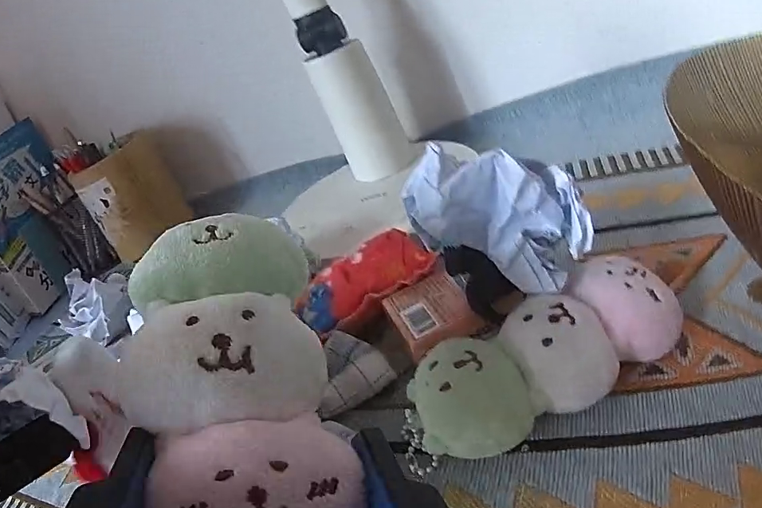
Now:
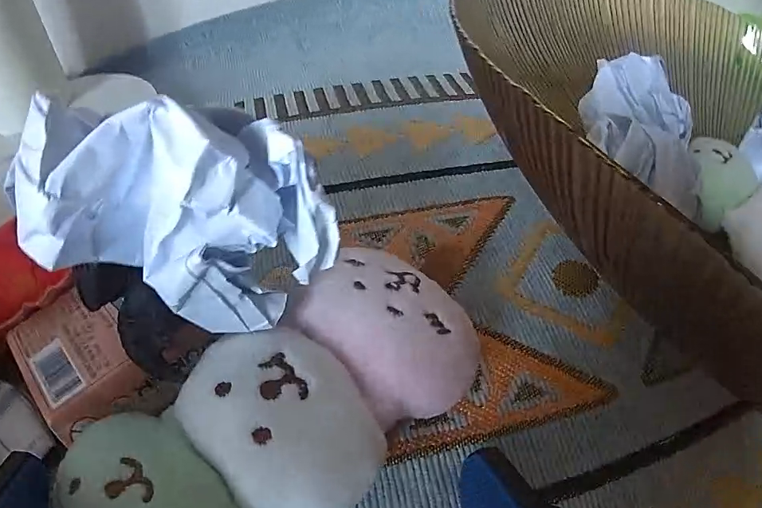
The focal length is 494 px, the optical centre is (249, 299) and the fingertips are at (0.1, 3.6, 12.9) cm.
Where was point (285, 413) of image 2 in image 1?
[562, 332]
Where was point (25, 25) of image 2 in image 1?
[377, 98]
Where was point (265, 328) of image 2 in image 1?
[553, 292]
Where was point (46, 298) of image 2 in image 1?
[413, 279]
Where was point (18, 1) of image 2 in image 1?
[370, 80]
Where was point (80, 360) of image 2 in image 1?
[436, 313]
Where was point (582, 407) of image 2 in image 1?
[755, 373]
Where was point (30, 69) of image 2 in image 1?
[384, 133]
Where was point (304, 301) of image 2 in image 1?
[576, 282]
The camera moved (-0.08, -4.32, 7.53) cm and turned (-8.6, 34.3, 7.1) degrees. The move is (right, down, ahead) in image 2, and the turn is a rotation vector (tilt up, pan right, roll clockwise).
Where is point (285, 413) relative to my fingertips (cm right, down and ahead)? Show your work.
Same point in image 1: (562, 332)
Lens distortion: large, but it mostly cancels out here
Corrected for the turn = (562, 332) rotated by (8.6, -34.3, -7.1) degrees = (230, 240)
Parallax in y = 240 − 413 = -173 px
Pixels from centre = 240 − 299 = -59 px
Depth = (focal length × move down − pixels from centre × move ahead) / parallax = (494 × (-4.32) − (-59) × 7.53) / (-173) = (-2134.08 − (-444.27)) / (-173) = -1689.81 / (-173) = 9.8 cm
Right of the camera = (x − centre x) × depth / focal length = (285 − 249) × 9.8 / 494 = 0.7 cm
Down from the camera = (y − centre y) × depth / focal length = (413 − 299) × 9.8 / 494 = 2.3 cm
From the fingertips = (right, down, depth) − fingertips = (0.7, 2.3, 9.8) − (0.1, 3.6, 12.9) = (0.6, -1.3, -3.1) cm
Is that point where the fingertips would close? no
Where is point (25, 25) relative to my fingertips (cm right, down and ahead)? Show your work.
Same point in image 1: (377, 98)
Lens distortion: too large to triangulate
Estimated depth ≈ 21.7 cm
Right of the camera ≈ -12.1 cm
Down from the camera ≈ -14.8 cm
From the fingertips = (right, down, depth) − fingertips = (-12.1, -14.8, 21.7) − (0.1, 3.6, 12.9) = (-12.2, -18.4, 8.8) cm
Is that point where the fingertips would close? no
